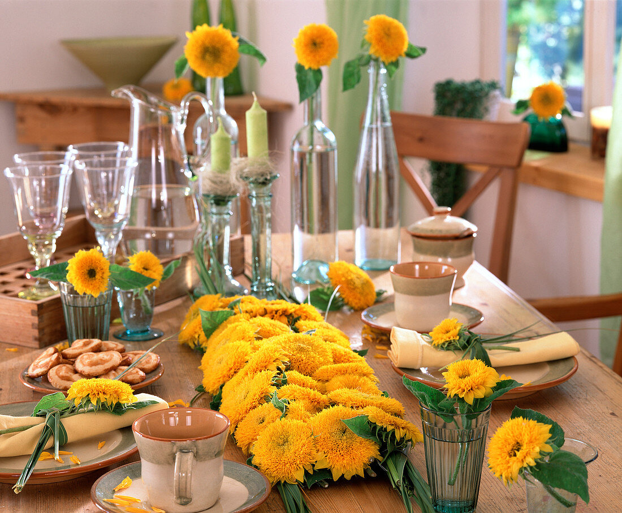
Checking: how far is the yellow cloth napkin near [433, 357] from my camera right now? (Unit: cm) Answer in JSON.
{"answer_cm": 123}

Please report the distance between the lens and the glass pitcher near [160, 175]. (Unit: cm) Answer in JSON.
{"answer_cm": 159}

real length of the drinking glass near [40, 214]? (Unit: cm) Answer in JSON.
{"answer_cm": 18}

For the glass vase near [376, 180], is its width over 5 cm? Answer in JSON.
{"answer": true}

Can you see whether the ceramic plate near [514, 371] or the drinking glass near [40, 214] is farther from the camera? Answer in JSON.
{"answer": "drinking glass"}

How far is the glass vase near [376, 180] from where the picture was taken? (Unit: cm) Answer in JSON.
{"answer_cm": 165}

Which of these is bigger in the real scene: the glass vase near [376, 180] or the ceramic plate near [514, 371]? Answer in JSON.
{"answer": "glass vase"}

